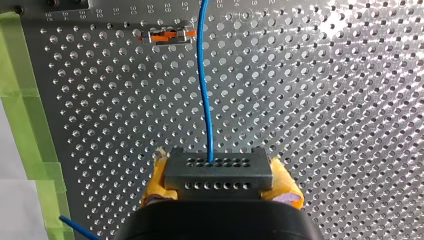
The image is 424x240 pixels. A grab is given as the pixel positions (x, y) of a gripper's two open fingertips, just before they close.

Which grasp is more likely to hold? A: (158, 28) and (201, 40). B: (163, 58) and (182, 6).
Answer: B

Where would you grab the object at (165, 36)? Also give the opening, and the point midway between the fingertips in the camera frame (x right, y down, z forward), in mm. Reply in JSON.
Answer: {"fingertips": [[170, 13], [176, 54]], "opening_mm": 31, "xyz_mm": [-30, -72, 232]}

